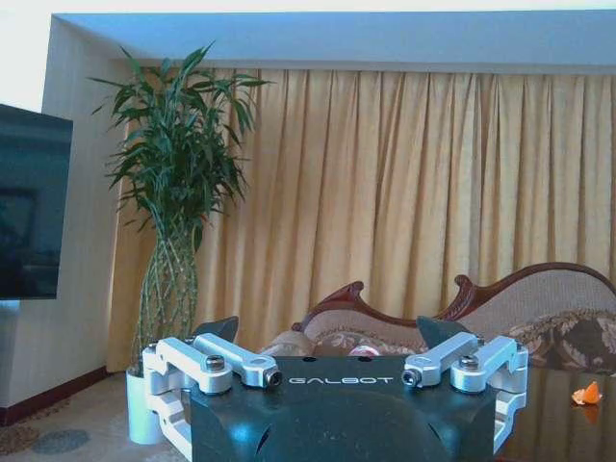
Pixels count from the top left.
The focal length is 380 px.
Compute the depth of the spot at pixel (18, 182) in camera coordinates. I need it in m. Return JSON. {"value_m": 1.857}
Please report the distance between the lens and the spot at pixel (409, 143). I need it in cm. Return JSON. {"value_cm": 265.3}
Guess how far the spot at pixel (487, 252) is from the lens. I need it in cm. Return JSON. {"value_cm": 256.3}
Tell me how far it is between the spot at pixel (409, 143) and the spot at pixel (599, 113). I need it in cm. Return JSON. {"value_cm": 126.0}
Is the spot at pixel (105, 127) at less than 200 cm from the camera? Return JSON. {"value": false}
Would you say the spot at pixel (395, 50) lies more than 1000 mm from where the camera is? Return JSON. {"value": true}
